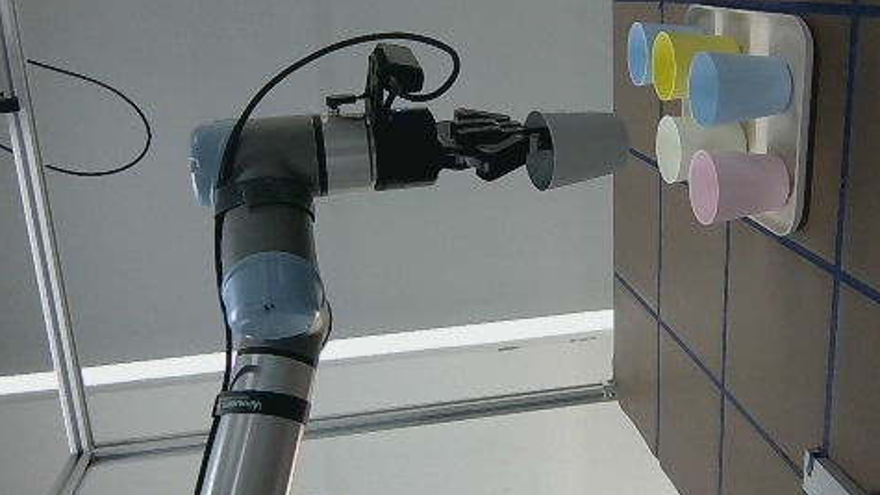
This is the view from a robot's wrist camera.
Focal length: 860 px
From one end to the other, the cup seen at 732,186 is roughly 9.9 centimeters.
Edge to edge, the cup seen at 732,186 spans 6.3 centimeters.
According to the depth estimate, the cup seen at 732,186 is 84.1 centimeters from the camera.
